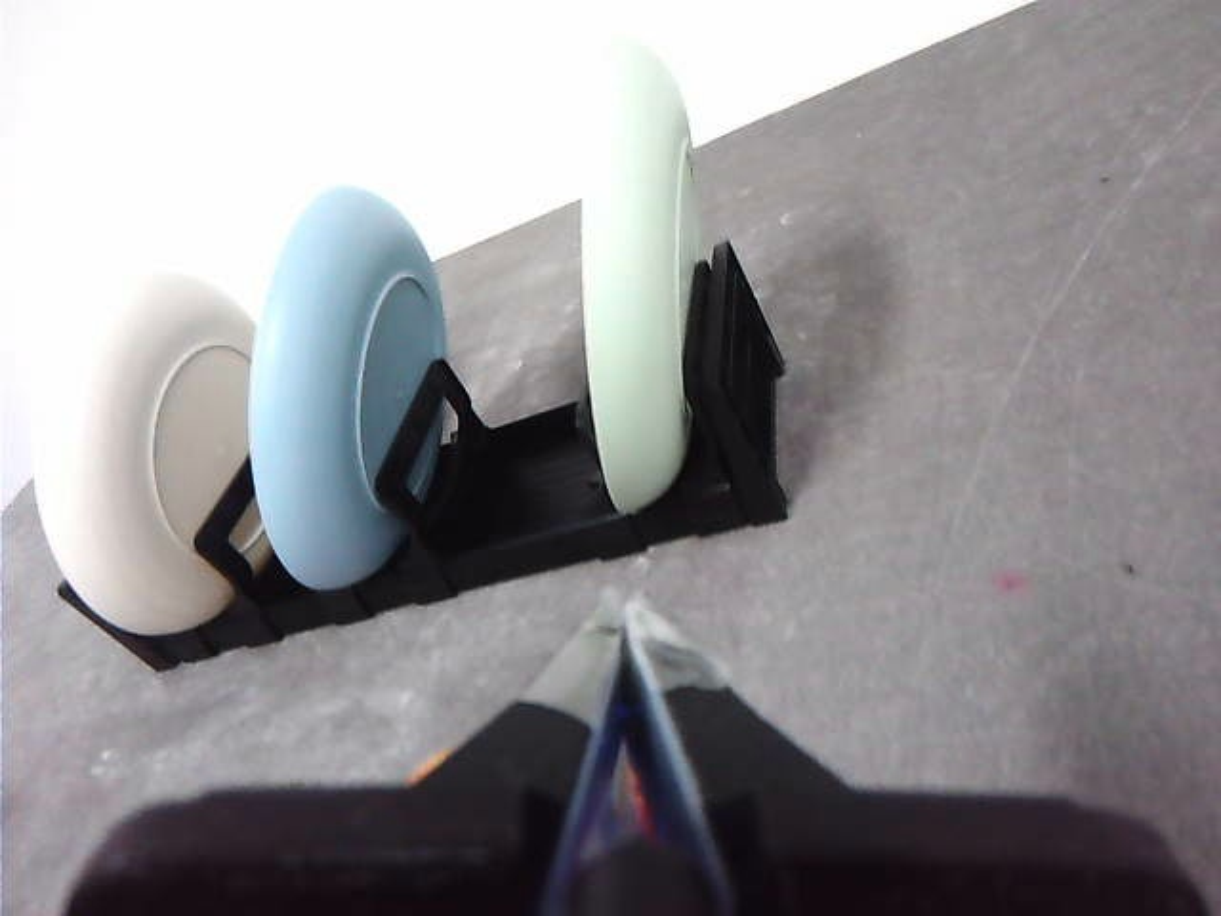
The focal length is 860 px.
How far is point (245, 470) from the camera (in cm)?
49.1
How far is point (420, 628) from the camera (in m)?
0.441
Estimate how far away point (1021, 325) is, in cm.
39.7
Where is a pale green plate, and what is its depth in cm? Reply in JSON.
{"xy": [638, 266], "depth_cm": 28.8}
